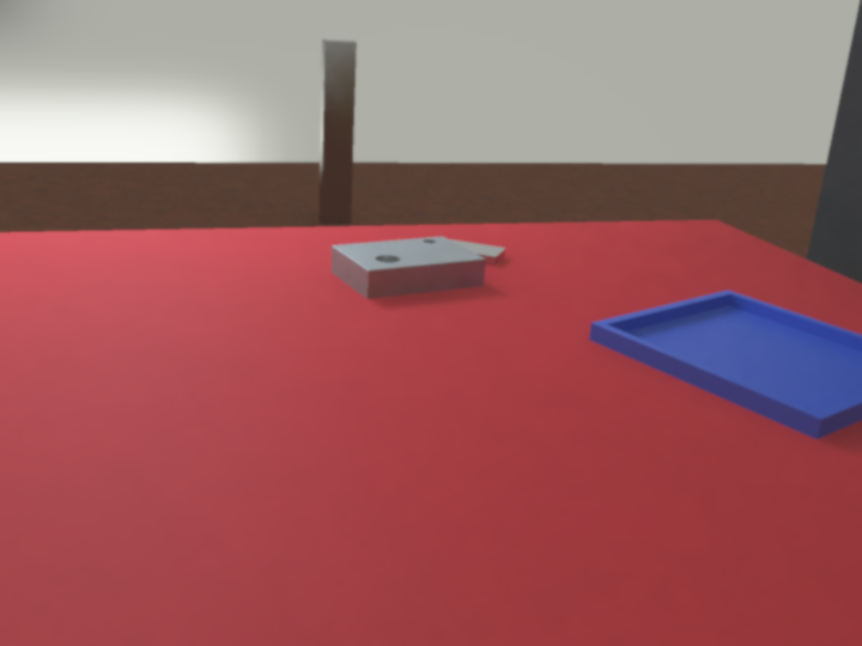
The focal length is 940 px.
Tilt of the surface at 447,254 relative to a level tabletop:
0 degrees
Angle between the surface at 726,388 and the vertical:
1 degree
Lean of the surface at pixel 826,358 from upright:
90 degrees
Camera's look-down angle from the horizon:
20 degrees
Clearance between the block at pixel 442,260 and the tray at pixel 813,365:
12.1 centimetres
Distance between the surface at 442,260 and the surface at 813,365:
26.5 centimetres
